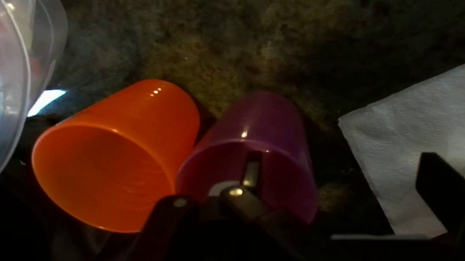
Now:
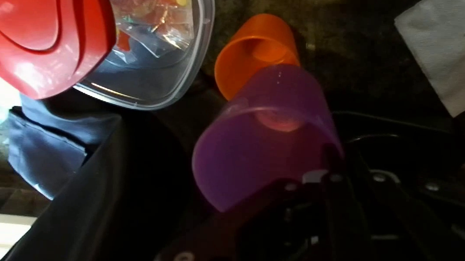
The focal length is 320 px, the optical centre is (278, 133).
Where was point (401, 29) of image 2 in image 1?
[346, 132]
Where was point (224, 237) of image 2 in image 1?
on the gripper
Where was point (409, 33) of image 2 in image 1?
[356, 139]
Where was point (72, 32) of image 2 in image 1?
out of view
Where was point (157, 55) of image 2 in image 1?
out of view
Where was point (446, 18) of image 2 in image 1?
[406, 130]
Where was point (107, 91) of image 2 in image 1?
out of view
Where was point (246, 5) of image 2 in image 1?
[135, 65]
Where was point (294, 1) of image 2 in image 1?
[204, 72]
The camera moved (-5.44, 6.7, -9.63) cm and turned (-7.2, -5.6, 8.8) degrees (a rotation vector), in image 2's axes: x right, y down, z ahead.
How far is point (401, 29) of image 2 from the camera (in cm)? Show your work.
In image 1: (346, 132)
Lens distortion: small
Without the rotation = (346, 132) rotated by (7.2, 5.6, -8.8) degrees = (376, 78)
Shift in y = 78 - 29 = 49 px
Pixels from centre = 78 - 133 = -55 px
Depth = (focal length · move down - pixels from centre · move ahead) / shift = (320 · 6.7 - (-55) · (-9.63)) / 49 = (2144 - 529.65) / 49 = 1614.35 / 49 = 32.9 cm
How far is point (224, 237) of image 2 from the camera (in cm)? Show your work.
In image 1: it moves with the camera, so can't triangulate
Estimated depth ≈ 9.2 cm
